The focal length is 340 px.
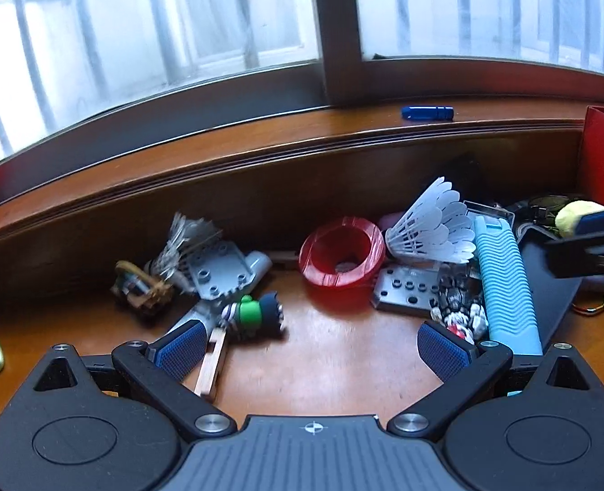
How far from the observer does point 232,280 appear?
0.260 metres

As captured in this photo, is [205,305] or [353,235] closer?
[205,305]

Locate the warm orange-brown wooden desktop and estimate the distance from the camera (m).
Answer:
[333, 354], 0.225 m

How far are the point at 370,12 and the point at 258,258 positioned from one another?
40.2cm

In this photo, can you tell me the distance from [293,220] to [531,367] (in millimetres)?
246

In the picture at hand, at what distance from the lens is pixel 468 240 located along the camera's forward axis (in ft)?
0.771

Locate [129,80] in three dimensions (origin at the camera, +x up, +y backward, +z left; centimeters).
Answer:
(24.6, -41.6, 26.2)

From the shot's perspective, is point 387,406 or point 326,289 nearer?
point 387,406

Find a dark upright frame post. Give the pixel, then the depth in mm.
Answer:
(333, 16), 285 mm

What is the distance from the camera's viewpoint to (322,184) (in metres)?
0.287

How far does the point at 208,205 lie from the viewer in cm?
28.2

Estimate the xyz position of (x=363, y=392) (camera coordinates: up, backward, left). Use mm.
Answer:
(-94, -199, -38)

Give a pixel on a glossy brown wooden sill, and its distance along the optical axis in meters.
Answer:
(261, 133), 0.308 meters

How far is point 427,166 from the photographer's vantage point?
11.36 inches

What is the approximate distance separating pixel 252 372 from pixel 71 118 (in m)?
0.493

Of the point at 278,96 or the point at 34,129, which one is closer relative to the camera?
the point at 278,96

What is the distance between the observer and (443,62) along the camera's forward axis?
12.91 inches

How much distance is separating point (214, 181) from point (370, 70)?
0.687ft

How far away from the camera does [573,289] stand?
18.7 centimetres

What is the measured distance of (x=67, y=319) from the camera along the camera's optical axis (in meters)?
0.280
